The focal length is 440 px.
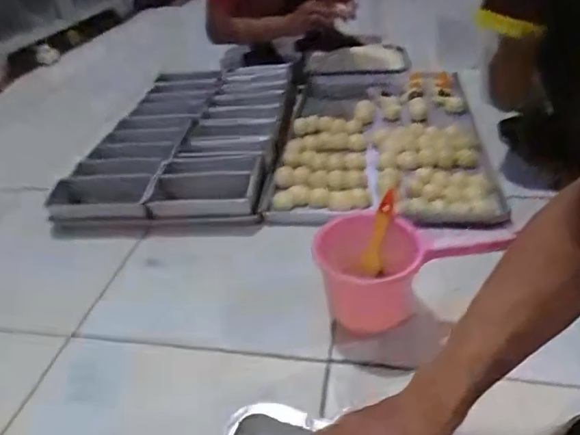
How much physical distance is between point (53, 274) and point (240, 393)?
1.546 feet

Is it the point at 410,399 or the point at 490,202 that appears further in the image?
the point at 490,202

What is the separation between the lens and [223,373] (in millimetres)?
593

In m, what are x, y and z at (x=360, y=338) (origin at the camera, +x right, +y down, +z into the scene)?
(0.096, 0.163, 0.591)

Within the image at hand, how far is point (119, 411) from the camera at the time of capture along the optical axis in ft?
1.82

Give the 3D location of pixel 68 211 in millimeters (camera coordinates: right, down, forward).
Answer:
(-436, -11, 862)

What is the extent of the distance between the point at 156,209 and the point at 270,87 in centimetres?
52.8

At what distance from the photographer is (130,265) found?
794 millimetres

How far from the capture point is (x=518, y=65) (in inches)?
34.47

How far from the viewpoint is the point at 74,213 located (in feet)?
2.85

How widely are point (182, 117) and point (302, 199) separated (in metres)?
0.44

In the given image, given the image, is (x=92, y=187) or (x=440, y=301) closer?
(x=440, y=301)

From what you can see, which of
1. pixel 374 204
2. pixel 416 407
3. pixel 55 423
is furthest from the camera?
pixel 374 204

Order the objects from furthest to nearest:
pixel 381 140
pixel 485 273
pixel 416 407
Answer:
pixel 381 140 → pixel 485 273 → pixel 416 407

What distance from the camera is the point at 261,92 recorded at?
116.0 centimetres

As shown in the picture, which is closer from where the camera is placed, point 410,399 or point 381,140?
point 410,399

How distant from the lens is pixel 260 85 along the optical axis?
3.908ft

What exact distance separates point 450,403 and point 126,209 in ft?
2.21

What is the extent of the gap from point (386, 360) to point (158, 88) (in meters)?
1.08

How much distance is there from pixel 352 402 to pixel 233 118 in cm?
72.6

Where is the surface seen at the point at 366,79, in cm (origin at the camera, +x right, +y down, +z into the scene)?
(23.0, -41.6, 132.0)

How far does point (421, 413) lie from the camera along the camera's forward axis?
36.8 cm

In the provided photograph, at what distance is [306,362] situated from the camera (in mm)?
589
